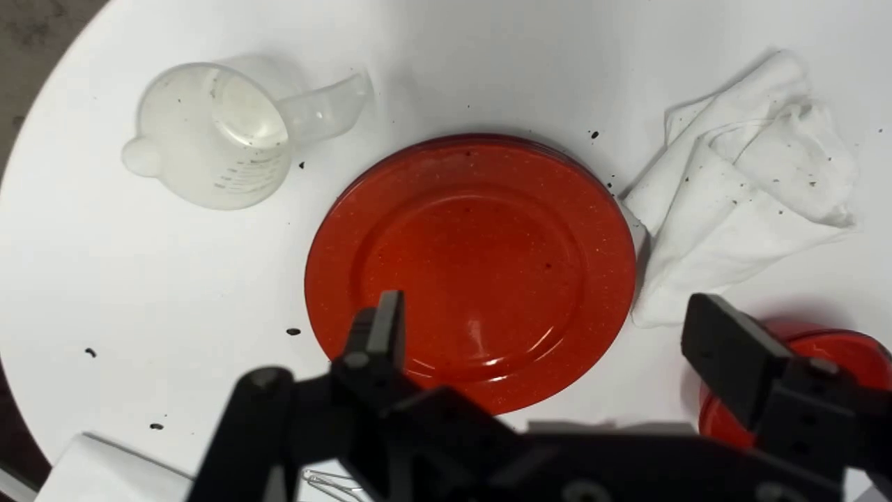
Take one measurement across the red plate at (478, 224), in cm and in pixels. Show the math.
Actual size ≈ 25.1 cm
Edges: (327, 215), (625, 315)
Size in the image = √((625 - 327)² + (315 - 215)²) = 314 px
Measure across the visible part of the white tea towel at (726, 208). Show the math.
Actual size ≈ 14.0 cm
Edges: (674, 111), (760, 270)
Size in the image = √((760 - 674)² + (270 - 111)²) = 181 px
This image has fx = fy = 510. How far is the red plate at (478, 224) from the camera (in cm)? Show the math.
Distance = focal length · actual size / size in the image = 510 · 25.1 / 314 = 40.8 cm
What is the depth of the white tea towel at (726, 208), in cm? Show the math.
Distance = focal length · actual size / size in the image = 510 · 14.0 / 181 = 39.4 cm
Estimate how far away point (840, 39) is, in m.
0.35
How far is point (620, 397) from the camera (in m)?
0.51
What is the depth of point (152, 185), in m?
0.38
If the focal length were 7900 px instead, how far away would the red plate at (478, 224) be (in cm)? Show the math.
Distance = focal length · actual size / size in the image = 7900 · 25.1 / 314 = 631.5 cm
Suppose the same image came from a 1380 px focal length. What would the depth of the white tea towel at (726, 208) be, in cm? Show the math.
Distance = focal length · actual size / size in the image = 1380 · 14.0 / 181 = 106.7 cm
